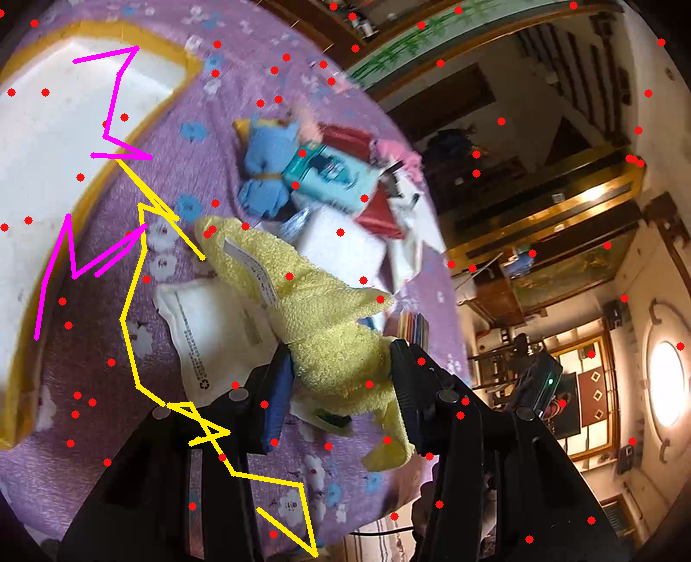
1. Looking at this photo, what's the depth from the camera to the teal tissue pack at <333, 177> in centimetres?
21.5 centimetres.
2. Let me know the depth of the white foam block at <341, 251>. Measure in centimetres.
19.9 centimetres.
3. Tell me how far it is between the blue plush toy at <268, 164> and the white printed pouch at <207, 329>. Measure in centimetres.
13.3 centimetres.
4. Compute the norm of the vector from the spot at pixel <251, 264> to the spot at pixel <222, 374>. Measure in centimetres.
6.7 centimetres.
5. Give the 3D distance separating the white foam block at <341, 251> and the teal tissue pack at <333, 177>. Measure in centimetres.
6.8 centimetres.
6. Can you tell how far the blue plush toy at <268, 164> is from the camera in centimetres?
19.1 centimetres.
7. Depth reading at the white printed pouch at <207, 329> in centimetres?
13.7 centimetres.
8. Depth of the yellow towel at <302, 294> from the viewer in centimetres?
11.6 centimetres.
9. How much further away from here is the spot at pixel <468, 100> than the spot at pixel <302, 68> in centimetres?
292.9 centimetres.
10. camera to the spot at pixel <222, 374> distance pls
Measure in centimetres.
13.4 centimetres.
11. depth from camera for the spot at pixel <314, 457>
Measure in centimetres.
15.8 centimetres.
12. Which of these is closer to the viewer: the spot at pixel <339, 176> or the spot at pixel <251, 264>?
The spot at pixel <251, 264>.
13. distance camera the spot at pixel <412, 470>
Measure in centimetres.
23.0 centimetres.
